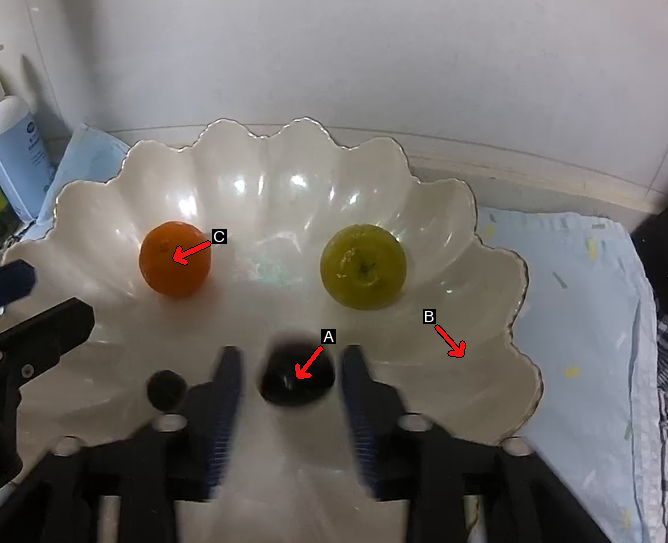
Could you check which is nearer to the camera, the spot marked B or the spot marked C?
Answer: The spot marked B is nearer the lens.
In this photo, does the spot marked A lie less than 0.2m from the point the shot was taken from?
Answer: yes
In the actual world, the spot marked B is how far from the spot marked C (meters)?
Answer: They're about 0.162m apart.
